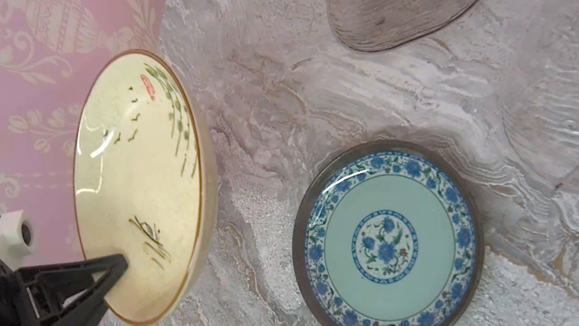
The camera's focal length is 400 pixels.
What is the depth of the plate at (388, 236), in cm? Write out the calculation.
Actual size ≈ 14.6 cm
Edge pixels: (296, 277), (475, 217)
Size in pixels = √((475 − 296)² + (277 − 217)²) = 189 px
Depth = focal length × actual size ÷ size in pixels = 400 × 14.6 ÷ 189 = 30.9 cm
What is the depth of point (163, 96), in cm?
28.4
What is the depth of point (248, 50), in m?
0.453
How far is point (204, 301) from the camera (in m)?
0.455
